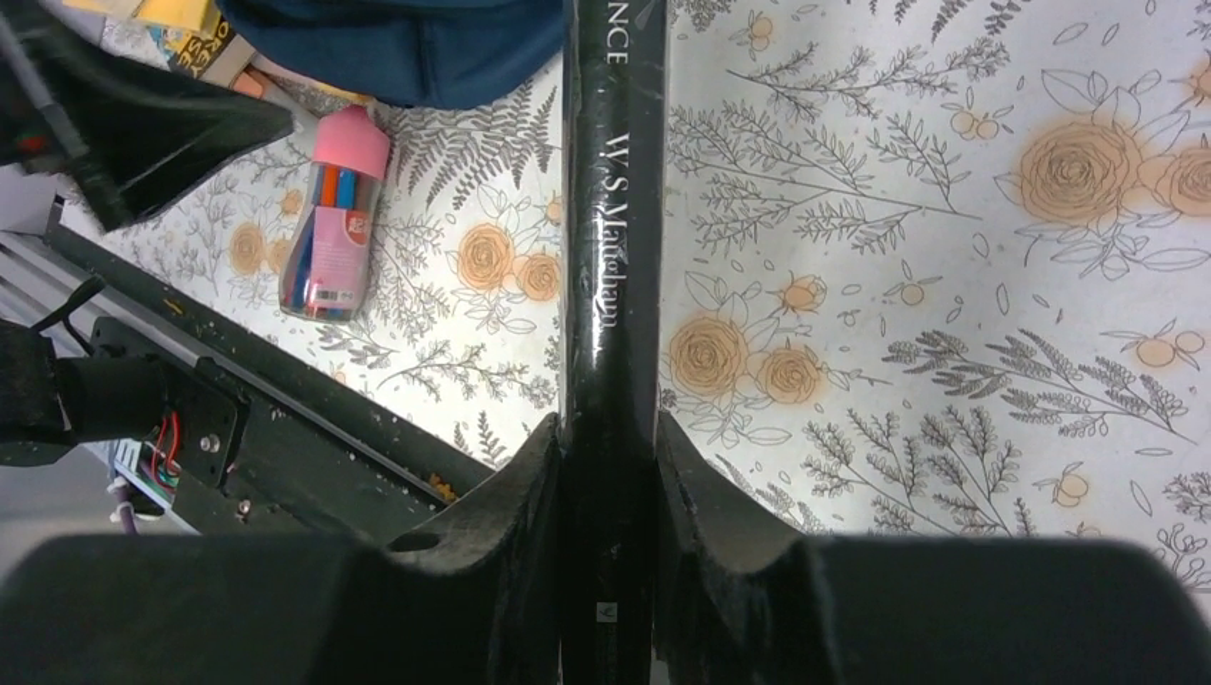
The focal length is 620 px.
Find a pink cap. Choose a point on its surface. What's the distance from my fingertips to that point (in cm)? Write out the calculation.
Where the fingertips would meet: at (608, 425), depth ≈ 14.9 cm
Pink cap: at (350, 141), depth ≈ 36.6 cm
Ahead = object depth - fingertip depth = 36.6 - 14.9 = 21.7 cm
Right of the fingertips ≈ -15.5 cm
Down from the fingertips ≈ -14.2 cm
Total distance = √(ahead² + right² + down²) = √(21.7² + (-15.5)² + (-14.2)²) = 30.2 cm
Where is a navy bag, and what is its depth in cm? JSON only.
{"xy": [421, 53], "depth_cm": 33.1}
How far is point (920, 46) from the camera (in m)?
0.27
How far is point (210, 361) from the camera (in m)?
0.47
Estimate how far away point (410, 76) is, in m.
0.33
